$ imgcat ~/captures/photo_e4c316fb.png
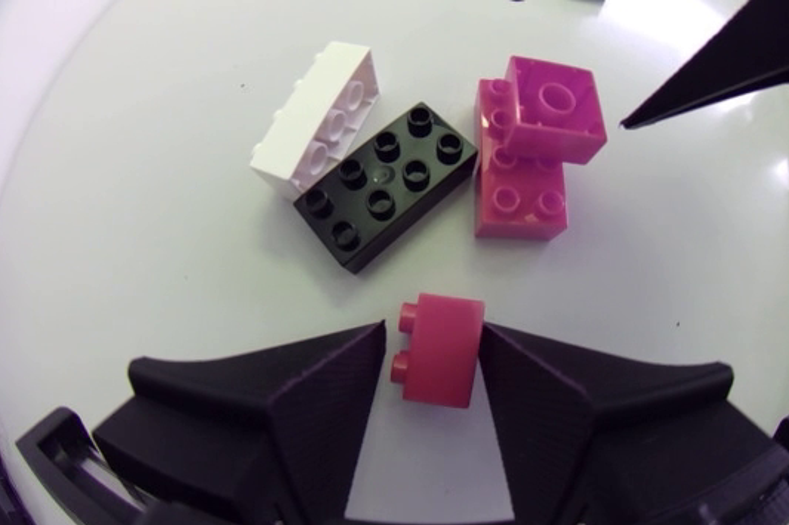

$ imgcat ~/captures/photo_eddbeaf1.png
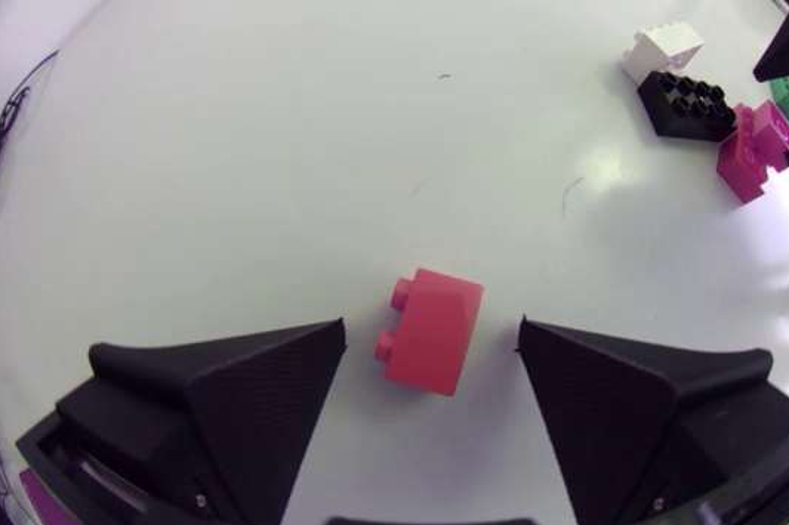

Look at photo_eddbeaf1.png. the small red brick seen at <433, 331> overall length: 1.2 inches
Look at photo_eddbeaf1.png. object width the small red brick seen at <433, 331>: 0.8 inches
